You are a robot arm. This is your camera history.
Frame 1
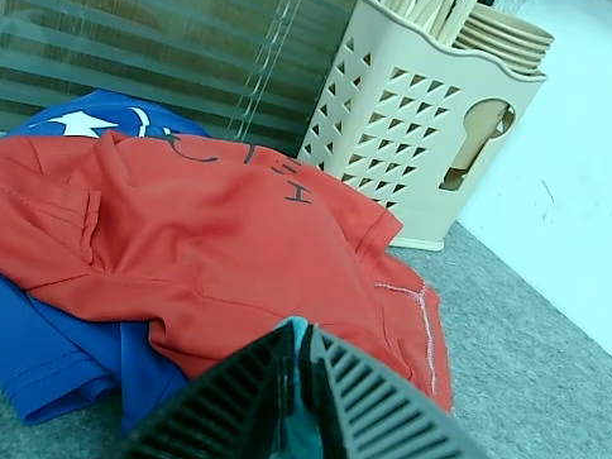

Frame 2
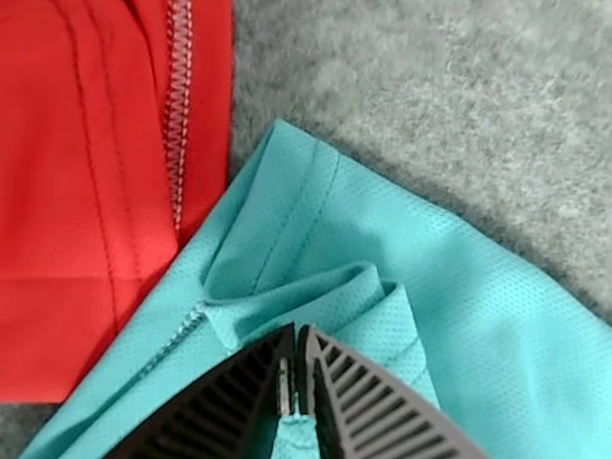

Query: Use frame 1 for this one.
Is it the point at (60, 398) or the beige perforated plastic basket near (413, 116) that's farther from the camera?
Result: beige perforated plastic basket near (413, 116)
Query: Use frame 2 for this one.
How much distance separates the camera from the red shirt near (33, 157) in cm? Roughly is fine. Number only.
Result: 14
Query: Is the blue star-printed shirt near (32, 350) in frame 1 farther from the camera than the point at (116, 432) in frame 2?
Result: Yep.
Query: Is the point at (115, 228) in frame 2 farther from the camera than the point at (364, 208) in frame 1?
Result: Nope.
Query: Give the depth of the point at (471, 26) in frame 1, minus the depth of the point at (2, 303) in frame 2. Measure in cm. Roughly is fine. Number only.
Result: 26
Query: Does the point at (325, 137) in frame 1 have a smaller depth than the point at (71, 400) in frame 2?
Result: Nope.
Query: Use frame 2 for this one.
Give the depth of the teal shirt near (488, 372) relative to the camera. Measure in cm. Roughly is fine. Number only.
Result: 15
